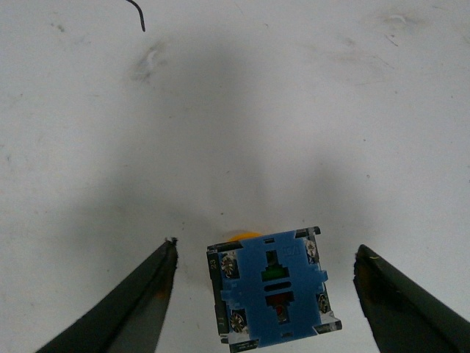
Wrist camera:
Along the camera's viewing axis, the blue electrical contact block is 86mm out.
